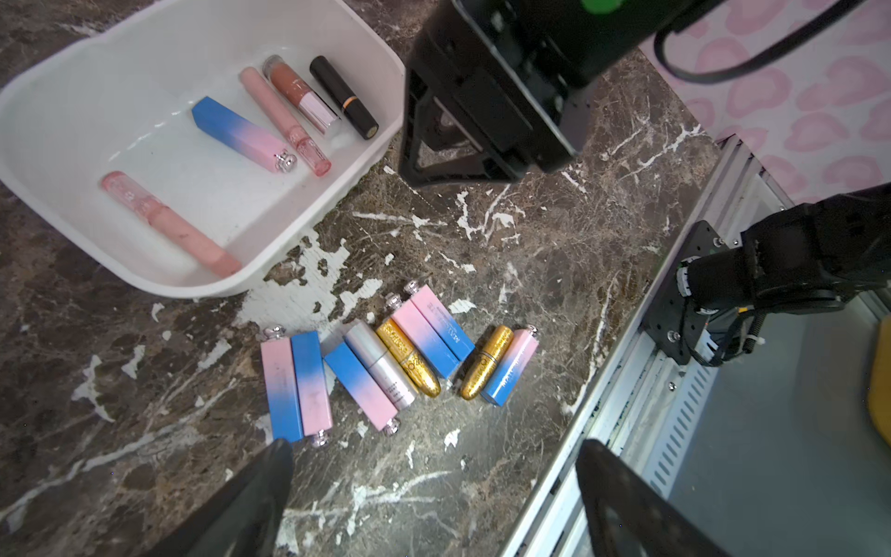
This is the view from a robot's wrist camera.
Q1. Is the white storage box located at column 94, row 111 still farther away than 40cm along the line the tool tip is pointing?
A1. no

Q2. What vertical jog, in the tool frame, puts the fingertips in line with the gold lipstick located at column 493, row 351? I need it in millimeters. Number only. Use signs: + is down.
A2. 98

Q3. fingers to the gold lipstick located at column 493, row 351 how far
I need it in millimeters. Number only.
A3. 200

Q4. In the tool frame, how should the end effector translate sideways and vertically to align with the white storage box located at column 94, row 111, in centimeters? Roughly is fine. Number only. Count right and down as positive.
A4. -23, -9

